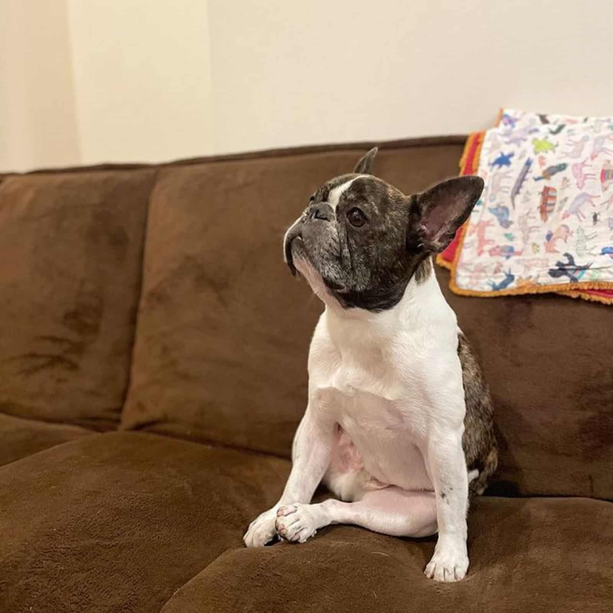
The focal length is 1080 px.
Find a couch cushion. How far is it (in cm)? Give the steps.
Position in the image: (240, 293)
Opposite edges: (166, 433), (313, 153)
Size in the image = √((313 − 166)² + (433 − 153)²) = 316 px
Actual size ≈ 45.7 cm
Depth = focal length × actual size ÷ size in the image = 1080 × 45.7 ÷ 316 = 156.2 cm
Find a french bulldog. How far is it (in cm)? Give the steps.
Position in the image: (384, 371)
Opposite edges: (375, 148), (430, 577)
Size in the image = √((430 − 375)² + (577 − 148)²) = 433 px
Actual size ≈ 48.9 cm
Depth = focal length × actual size ÷ size in the image = 1080 × 48.9 ÷ 433 = 122.0 cm
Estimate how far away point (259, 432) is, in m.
1.509
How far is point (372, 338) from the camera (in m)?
1.228
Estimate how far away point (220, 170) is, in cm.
164.9
